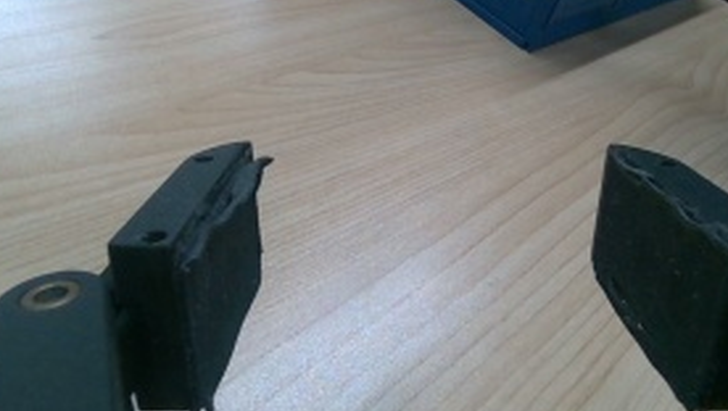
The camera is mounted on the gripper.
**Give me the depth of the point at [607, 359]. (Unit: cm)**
The point at [607, 359] appears at a camera distance of 19.4 centimetres.

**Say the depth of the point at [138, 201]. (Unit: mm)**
The camera is separated from the point at [138, 201] by 194 millimetres.

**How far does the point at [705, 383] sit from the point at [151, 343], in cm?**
distance from the point at [151, 343] to the point at [705, 383] is roughly 7.5 centimetres

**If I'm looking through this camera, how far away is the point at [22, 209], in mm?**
In this image, the depth of the point at [22, 209] is roughly 182 millimetres.

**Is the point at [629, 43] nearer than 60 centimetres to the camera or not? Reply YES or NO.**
YES

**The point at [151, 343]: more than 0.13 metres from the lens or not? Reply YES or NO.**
NO

